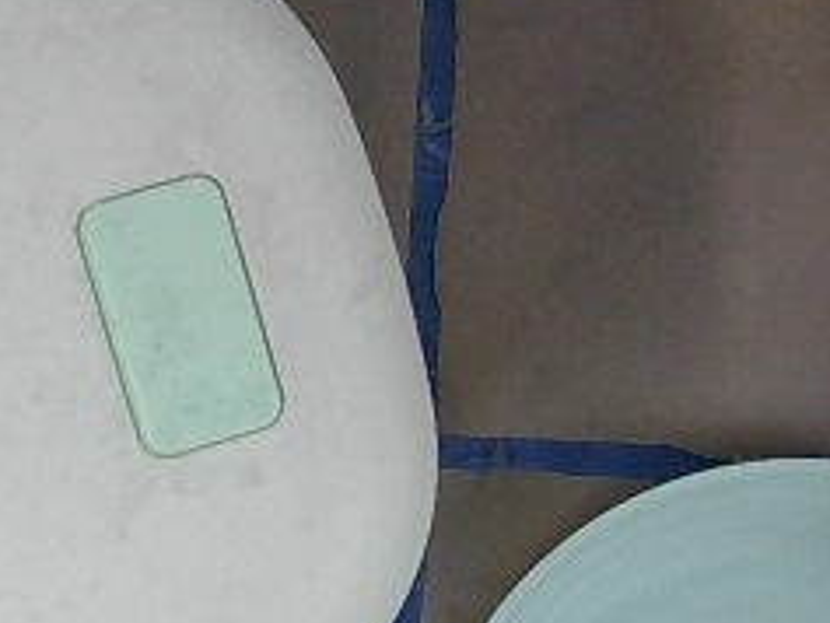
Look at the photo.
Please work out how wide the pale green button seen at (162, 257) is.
1.0 inches
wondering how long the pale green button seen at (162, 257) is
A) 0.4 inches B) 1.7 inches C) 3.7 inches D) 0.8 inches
B
